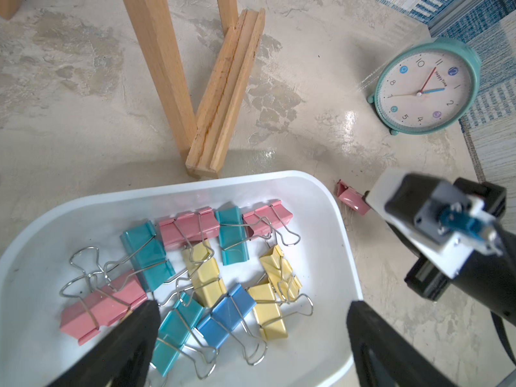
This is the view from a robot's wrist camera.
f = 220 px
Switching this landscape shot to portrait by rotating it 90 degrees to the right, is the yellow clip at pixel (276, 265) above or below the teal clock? above
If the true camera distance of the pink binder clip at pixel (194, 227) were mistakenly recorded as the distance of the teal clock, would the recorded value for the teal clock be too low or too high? too low
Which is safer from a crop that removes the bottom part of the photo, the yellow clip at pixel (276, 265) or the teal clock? the teal clock
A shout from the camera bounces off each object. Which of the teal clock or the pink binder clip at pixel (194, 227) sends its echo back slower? the teal clock
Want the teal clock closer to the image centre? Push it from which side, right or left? right
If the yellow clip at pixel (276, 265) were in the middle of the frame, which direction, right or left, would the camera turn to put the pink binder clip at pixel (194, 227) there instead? left
